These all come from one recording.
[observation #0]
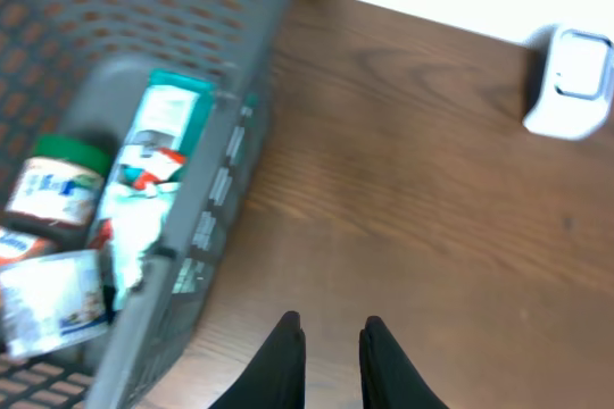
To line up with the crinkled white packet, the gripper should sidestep left.
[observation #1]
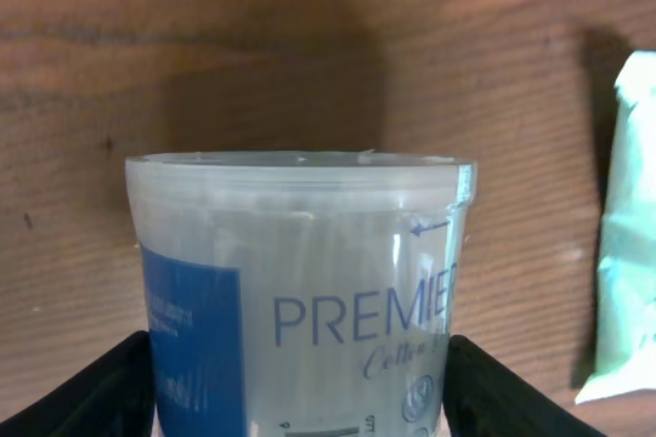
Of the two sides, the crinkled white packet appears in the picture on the right.
